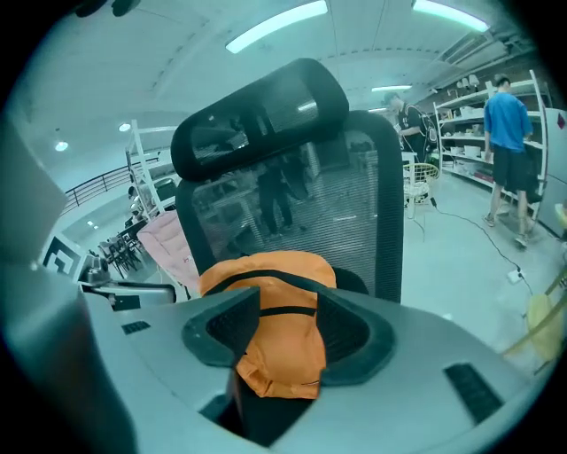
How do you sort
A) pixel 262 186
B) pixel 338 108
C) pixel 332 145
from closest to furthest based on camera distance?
1. pixel 338 108
2. pixel 332 145
3. pixel 262 186

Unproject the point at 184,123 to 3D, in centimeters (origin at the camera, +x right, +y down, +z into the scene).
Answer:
(-22.4, -21.4, 20.7)

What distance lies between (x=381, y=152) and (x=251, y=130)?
0.849 ft

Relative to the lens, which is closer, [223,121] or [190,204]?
[223,121]

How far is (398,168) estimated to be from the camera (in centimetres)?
19.2

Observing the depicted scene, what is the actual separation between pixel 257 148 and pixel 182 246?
1463 mm

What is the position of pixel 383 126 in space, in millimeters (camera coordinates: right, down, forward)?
(179, -179, 185)

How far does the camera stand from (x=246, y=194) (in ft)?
0.972

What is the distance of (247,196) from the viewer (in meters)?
0.297

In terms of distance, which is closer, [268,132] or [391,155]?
[391,155]

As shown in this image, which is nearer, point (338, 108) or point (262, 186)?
point (338, 108)

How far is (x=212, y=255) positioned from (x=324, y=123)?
0.398m

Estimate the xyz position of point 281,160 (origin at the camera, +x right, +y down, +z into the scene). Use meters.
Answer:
(-0.013, -0.128, 0.264)

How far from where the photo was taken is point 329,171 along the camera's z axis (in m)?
0.245

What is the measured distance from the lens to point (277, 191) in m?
0.282

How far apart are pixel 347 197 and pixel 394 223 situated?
108 mm

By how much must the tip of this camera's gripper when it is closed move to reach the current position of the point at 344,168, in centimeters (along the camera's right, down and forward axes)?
(11.6, -15.7, 12.7)

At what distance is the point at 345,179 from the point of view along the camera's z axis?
0.784ft

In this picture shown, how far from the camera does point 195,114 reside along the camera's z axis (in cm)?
21.8

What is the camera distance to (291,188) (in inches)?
10.74

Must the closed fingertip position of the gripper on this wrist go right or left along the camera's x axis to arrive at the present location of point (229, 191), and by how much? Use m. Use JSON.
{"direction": "left", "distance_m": 0.131}

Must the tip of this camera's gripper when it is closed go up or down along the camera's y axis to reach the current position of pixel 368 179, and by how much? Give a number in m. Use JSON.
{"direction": "up", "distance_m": 0.134}

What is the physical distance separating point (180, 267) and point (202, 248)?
98.1 centimetres

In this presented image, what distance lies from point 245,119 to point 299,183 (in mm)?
177

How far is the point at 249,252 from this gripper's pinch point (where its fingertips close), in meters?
0.226

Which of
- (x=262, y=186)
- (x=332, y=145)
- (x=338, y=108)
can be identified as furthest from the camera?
(x=262, y=186)

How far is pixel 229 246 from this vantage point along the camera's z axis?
0.321 metres
